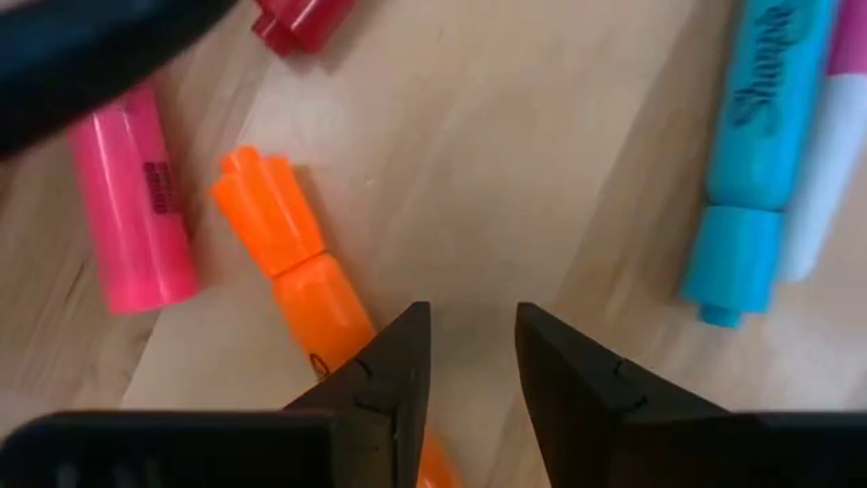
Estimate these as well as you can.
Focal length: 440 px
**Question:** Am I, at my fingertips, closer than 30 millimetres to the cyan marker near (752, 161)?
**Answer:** no

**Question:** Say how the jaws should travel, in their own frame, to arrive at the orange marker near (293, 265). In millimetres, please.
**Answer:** left: 44 millimetres; up: 17 millimetres; back: 2 millimetres

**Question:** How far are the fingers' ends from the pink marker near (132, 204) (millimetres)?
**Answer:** approximately 84 millimetres

